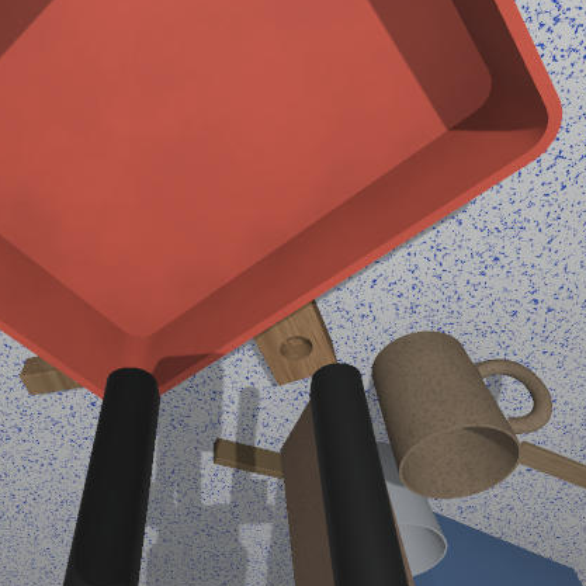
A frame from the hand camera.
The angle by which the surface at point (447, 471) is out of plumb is 1 deg.
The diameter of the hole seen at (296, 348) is 2.0 centimetres.
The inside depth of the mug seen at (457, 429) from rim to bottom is 7.3 centimetres.
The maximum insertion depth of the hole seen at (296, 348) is 1.4 centimetres.
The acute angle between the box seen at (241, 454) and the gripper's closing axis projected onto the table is 23 deg.
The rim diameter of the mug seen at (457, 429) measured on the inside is 6.7 centimetres.
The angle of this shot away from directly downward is 38 deg.
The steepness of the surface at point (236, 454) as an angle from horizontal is 89 deg.
